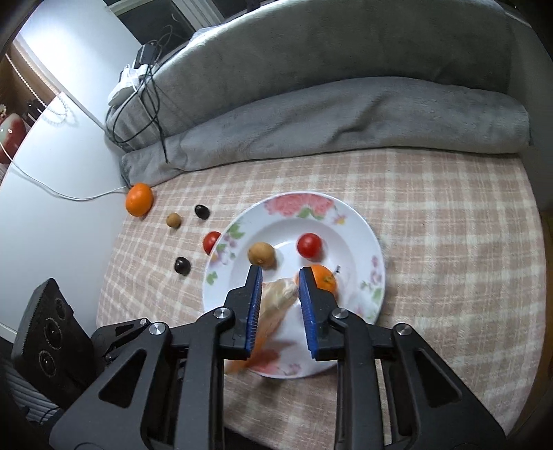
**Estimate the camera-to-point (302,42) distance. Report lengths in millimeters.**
roughly 182 millimetres

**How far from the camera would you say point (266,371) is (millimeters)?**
roughly 142 millimetres

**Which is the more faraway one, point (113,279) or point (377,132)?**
point (113,279)

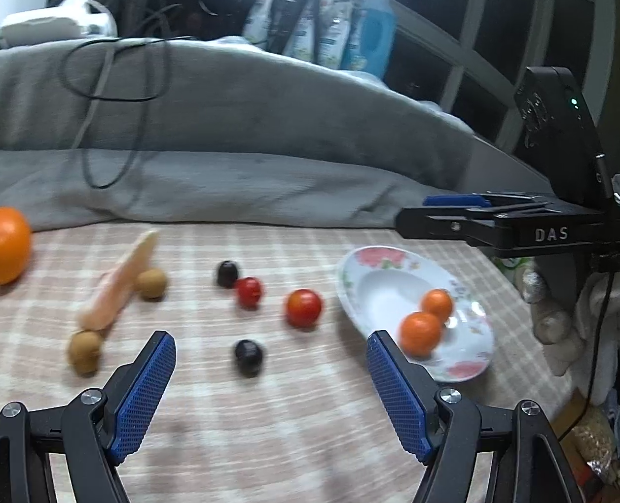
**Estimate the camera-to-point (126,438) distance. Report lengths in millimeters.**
roughly 58 millimetres

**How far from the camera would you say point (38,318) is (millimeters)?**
roughly 159 millimetres

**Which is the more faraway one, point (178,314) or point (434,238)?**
point (178,314)

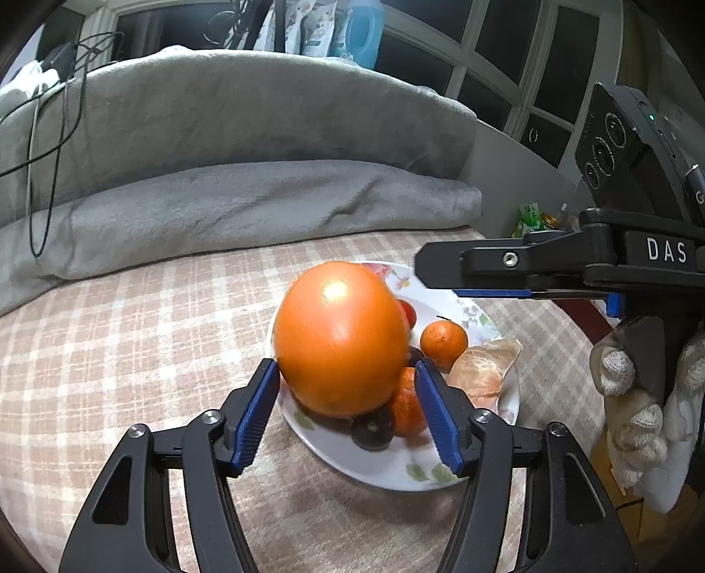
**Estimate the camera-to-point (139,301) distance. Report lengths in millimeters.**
roughly 179 millimetres

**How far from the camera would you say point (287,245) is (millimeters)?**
roughly 275 millimetres

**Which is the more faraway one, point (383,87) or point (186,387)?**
point (383,87)

